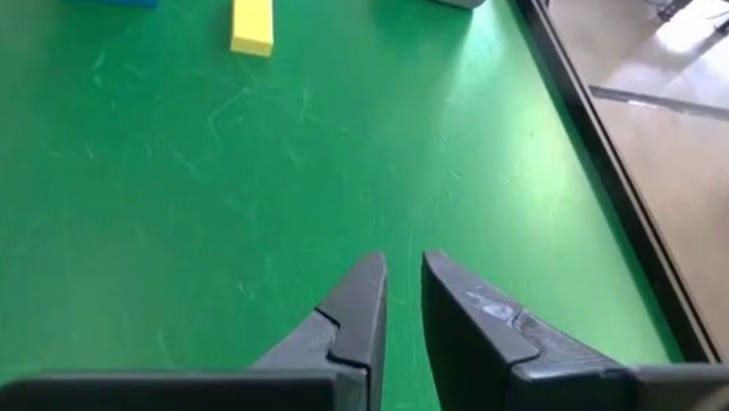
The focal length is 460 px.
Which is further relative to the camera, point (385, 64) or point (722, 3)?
point (722, 3)

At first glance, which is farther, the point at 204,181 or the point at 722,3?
the point at 722,3

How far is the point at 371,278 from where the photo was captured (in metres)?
0.087

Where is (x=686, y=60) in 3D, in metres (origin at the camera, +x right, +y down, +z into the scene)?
(1.904, -0.856, 2.672)

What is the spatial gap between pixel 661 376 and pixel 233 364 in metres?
0.234

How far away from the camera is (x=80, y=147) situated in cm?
26.3

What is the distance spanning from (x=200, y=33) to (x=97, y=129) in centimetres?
11.0

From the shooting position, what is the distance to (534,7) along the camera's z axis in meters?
0.507

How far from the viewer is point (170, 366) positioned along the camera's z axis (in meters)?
0.230

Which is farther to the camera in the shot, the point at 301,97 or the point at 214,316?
the point at 301,97

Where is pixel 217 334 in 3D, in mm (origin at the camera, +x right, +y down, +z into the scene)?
(-78, 68, 244)

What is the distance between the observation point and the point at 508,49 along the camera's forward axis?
1.556 ft

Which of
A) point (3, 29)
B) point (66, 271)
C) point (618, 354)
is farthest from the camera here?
point (618, 354)

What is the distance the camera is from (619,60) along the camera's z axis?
238.3 centimetres

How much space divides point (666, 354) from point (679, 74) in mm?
2804

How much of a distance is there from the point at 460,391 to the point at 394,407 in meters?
0.199

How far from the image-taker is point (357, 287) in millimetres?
84

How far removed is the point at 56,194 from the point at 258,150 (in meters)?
0.117

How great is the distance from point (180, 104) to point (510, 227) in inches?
10.01

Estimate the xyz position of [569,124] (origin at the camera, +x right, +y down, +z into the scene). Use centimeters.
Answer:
(20.2, -8.0, 44.9)

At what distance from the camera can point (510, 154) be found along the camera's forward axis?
0.396 m

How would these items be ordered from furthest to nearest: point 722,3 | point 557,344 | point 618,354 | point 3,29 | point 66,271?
point 722,3
point 618,354
point 3,29
point 66,271
point 557,344

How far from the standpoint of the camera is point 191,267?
0.255 metres
